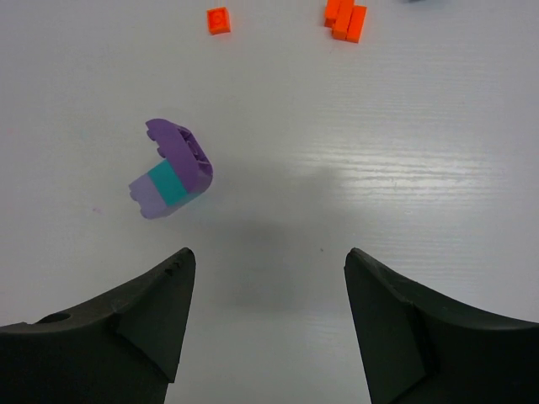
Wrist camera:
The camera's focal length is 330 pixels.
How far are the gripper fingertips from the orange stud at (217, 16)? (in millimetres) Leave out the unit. 206
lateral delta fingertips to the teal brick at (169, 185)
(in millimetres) left by 75
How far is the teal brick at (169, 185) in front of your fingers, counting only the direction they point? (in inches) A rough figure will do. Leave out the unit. 4
